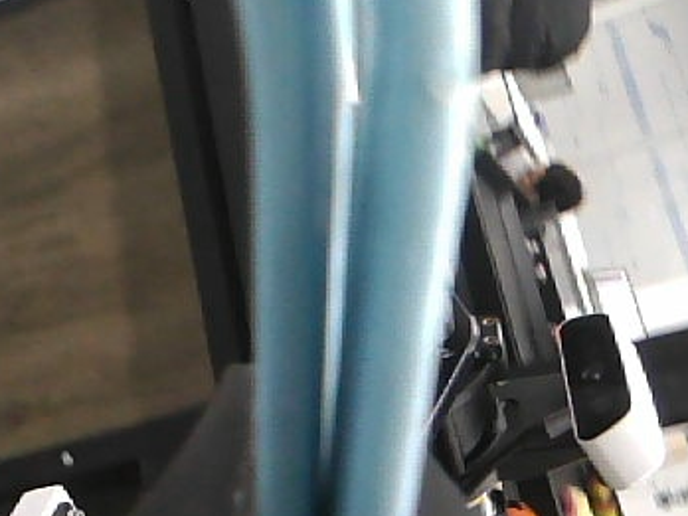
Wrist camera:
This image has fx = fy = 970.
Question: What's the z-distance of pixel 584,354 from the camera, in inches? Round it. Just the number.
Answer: 16

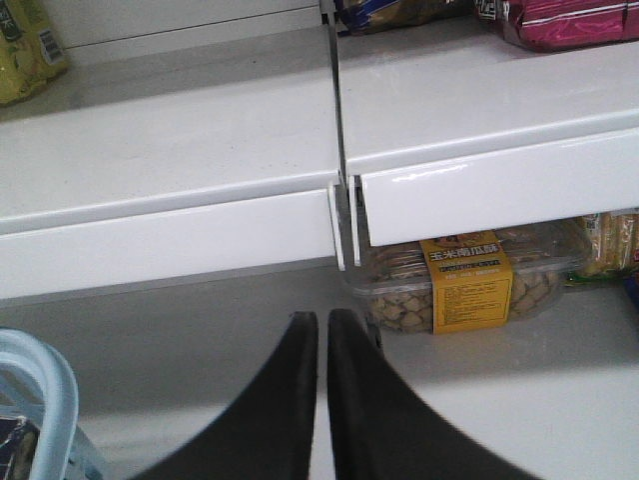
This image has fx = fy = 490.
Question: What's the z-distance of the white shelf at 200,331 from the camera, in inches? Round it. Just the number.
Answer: 23

